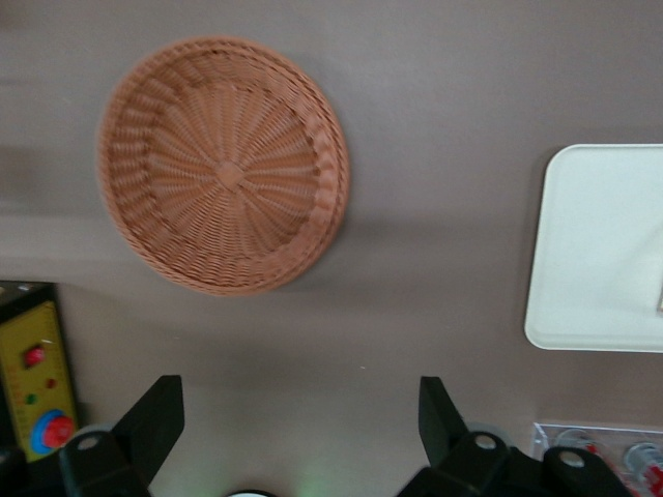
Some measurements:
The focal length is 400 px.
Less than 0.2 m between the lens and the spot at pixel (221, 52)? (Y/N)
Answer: N
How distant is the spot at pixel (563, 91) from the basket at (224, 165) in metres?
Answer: around 0.408 m
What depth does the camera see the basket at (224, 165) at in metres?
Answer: around 0.497 m
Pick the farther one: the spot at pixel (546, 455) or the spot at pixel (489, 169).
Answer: the spot at pixel (489, 169)
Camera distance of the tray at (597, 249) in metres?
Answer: around 0.502 m
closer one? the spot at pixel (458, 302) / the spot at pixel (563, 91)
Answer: the spot at pixel (563, 91)
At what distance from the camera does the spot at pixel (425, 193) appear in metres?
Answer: around 0.503 m
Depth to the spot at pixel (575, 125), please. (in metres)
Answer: around 0.467 m
